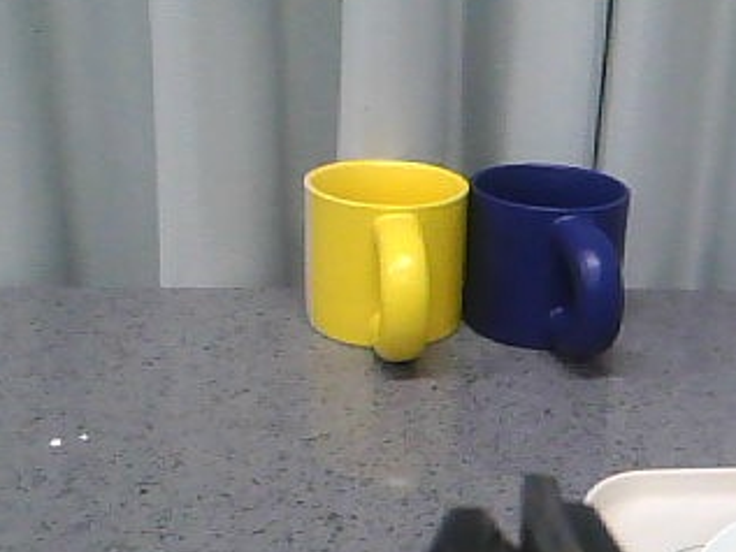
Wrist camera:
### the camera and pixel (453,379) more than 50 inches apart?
No

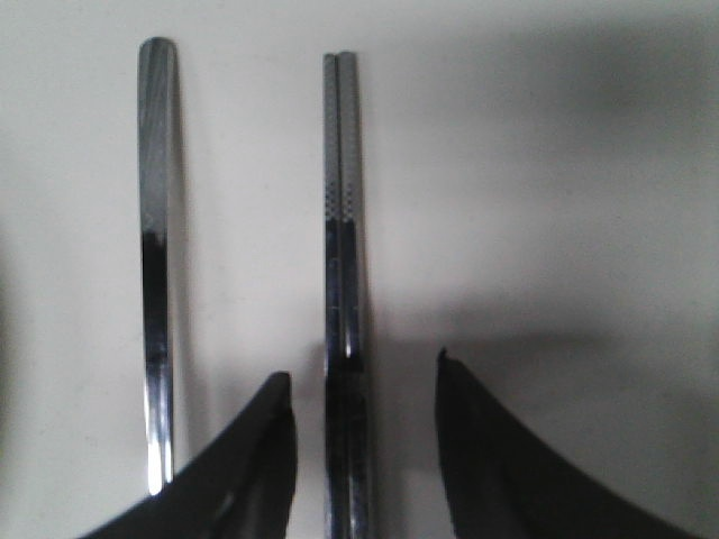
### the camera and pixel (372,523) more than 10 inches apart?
No

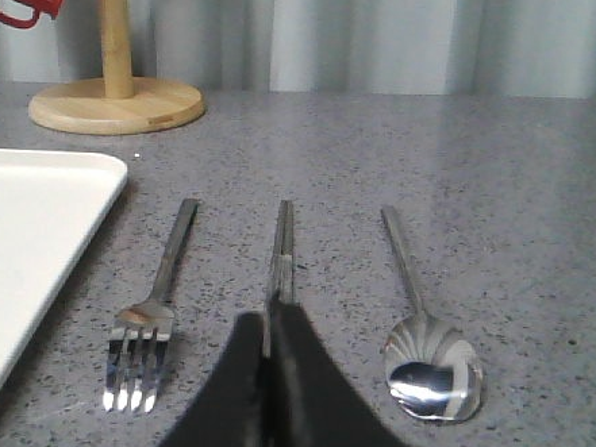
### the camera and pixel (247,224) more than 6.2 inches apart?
Yes

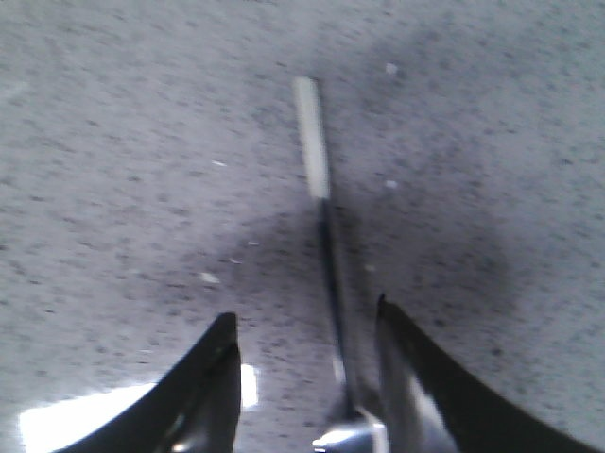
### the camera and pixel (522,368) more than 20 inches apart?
No

